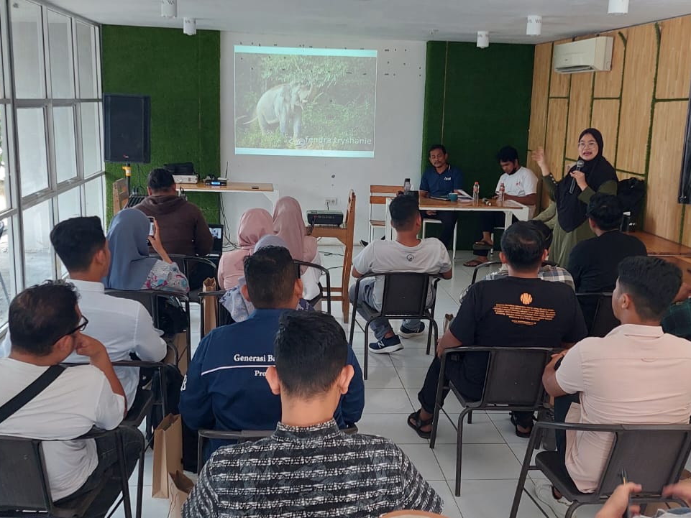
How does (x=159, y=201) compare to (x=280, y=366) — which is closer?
(x=280, y=366)

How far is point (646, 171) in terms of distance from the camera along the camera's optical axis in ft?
19.5

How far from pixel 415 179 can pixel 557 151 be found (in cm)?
180

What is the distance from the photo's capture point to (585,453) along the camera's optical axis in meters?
2.37

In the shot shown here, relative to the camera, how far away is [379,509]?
1484 mm

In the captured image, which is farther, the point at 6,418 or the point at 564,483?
the point at 564,483

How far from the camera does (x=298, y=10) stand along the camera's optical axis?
19.6 feet

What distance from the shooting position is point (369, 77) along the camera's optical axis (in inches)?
335

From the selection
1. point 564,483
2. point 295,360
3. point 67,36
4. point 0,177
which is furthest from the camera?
point 67,36

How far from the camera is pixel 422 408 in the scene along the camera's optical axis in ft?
12.2

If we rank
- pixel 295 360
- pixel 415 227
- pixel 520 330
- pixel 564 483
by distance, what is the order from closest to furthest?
1. pixel 295 360
2. pixel 564 483
3. pixel 520 330
4. pixel 415 227

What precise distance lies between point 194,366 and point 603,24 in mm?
5293

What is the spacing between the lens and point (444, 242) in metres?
8.17

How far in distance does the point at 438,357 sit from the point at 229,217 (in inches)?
228

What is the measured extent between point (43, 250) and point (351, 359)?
506 centimetres

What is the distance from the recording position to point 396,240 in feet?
14.9

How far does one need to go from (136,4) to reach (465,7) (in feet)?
8.99

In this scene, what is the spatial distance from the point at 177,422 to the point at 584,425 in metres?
1.27

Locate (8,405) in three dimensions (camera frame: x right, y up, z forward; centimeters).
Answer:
(-92, -40, 201)

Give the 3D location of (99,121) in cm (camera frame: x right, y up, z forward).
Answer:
(-279, 157, 834)

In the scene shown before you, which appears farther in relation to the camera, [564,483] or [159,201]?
[159,201]

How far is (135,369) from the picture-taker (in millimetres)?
2904

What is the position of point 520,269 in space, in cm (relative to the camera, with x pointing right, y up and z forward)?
(76, -5, 312)
